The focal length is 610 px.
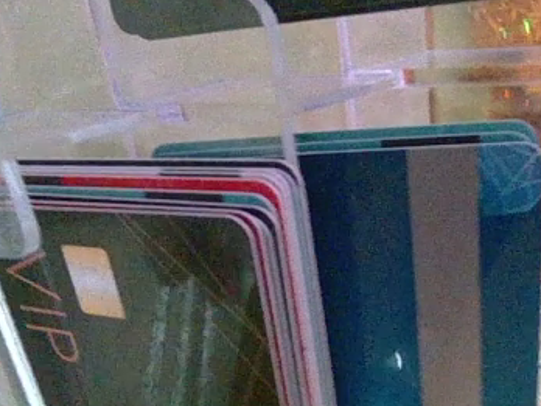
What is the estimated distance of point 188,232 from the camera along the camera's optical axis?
0.253 ft

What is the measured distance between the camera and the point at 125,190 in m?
0.08

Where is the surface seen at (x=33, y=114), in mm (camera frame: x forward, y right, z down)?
(127, -48, -18)

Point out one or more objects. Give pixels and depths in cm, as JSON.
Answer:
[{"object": "credit cards", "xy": [193, 357], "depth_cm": 8.4}]

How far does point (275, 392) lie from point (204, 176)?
0.099 feet

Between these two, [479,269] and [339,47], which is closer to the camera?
[479,269]

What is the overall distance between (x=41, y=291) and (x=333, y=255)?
0.153ft

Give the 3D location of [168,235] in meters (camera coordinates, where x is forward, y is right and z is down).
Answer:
(0.079, -0.013, 0.004)

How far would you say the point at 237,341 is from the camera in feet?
0.26

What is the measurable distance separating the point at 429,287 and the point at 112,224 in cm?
4.3

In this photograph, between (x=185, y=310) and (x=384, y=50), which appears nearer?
(x=185, y=310)

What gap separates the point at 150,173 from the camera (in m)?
0.08

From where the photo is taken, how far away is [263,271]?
0.07 metres

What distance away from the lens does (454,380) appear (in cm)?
8.2

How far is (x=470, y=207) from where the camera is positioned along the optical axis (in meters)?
0.07

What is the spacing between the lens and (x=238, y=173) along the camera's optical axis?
0.243 ft

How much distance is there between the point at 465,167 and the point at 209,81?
0.293 ft

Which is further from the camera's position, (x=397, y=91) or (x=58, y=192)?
(x=397, y=91)
